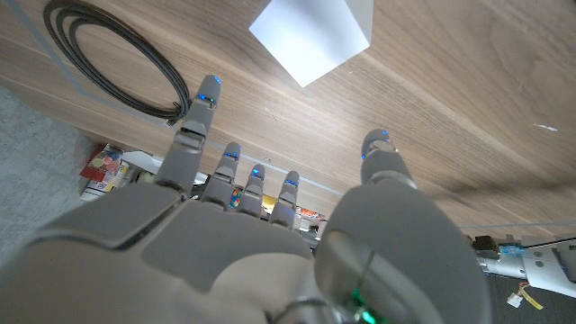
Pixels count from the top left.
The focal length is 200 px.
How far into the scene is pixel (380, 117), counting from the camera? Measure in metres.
0.289
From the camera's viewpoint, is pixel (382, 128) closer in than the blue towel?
not in view
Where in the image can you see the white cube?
(311, 33)
